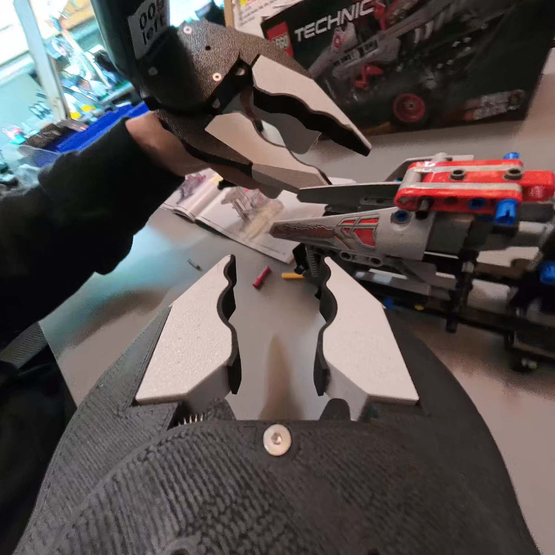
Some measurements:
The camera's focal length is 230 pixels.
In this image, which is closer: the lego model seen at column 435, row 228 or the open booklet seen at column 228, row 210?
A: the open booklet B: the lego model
B: the lego model
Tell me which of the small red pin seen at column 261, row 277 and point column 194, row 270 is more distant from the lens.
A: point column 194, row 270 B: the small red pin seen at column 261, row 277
A: point column 194, row 270
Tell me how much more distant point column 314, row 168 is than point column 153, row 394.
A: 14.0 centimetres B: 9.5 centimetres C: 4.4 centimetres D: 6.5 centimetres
B: 9.5 centimetres
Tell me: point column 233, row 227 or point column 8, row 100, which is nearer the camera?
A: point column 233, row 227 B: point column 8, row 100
A: point column 233, row 227
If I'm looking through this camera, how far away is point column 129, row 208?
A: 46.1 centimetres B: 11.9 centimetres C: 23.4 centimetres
C: 23.4 centimetres
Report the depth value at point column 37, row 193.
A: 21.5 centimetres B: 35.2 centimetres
A: 21.5 centimetres
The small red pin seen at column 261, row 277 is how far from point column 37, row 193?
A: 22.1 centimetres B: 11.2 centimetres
A: 22.1 centimetres
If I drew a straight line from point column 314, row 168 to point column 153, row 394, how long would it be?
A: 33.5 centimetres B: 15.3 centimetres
B: 15.3 centimetres
